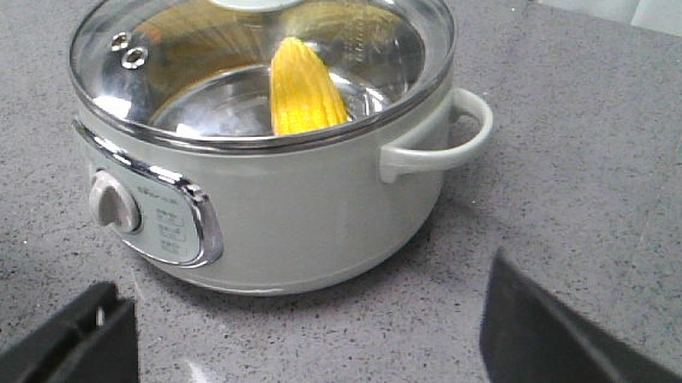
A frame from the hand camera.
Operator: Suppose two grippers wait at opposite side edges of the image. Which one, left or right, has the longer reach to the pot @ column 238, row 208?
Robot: right
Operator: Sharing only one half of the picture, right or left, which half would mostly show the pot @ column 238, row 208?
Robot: left
